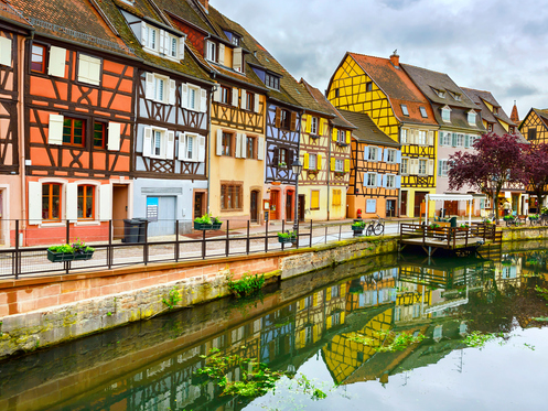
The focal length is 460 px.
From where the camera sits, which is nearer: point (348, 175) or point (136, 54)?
point (136, 54)

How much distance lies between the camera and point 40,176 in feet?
51.7

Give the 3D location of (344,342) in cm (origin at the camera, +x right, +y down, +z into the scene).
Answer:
(202, 388, 1322)

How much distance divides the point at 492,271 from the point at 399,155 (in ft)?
58.2

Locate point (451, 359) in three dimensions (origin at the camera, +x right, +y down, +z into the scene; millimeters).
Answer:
(4523, 3915, 11719)

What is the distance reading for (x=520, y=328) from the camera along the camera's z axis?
14178mm

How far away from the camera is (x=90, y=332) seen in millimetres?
11541

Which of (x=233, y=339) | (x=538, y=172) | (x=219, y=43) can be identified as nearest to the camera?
(x=233, y=339)

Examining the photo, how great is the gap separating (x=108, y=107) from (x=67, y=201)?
394 cm

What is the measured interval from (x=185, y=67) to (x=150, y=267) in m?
11.8

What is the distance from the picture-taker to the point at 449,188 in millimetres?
40500

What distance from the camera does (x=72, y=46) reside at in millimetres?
16220

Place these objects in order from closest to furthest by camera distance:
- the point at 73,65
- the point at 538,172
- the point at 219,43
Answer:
the point at 73,65, the point at 219,43, the point at 538,172

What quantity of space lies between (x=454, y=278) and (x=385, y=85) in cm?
2421

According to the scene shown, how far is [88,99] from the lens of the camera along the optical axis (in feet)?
55.9

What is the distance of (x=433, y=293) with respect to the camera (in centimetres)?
1902

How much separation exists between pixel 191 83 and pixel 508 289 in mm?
17005

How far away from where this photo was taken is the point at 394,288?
65.0ft

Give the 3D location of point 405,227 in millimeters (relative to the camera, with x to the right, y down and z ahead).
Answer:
(8001, 1326, 27810)

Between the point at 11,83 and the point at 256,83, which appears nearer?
the point at 11,83

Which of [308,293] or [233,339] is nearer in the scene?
[233,339]

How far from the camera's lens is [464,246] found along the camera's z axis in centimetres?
2608

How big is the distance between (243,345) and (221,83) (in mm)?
15235
